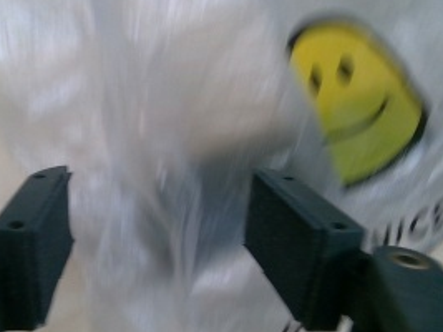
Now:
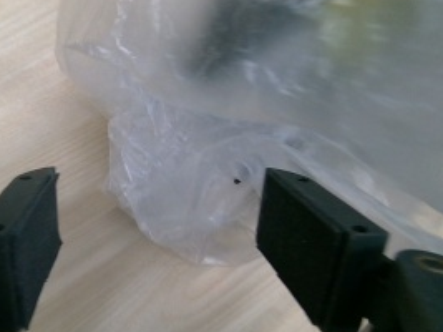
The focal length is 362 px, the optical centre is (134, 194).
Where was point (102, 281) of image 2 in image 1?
out of view
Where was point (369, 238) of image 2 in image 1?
on the gripper
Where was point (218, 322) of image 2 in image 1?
out of view
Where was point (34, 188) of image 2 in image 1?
on the gripper
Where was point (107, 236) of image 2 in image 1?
out of view
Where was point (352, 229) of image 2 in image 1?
on the gripper
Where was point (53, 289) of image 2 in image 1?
out of view
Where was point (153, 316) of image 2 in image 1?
out of view
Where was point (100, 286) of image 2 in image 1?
out of view
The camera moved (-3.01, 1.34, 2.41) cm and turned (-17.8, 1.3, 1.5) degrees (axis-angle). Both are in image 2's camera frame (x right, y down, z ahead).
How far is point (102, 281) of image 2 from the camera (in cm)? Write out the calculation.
In image 1: out of view, so can't triangulate
Depth ≈ 16.1 cm
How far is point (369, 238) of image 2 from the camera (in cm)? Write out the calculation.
In image 1: it moves with the camera, so can't triangulate
Depth ≈ 7.1 cm
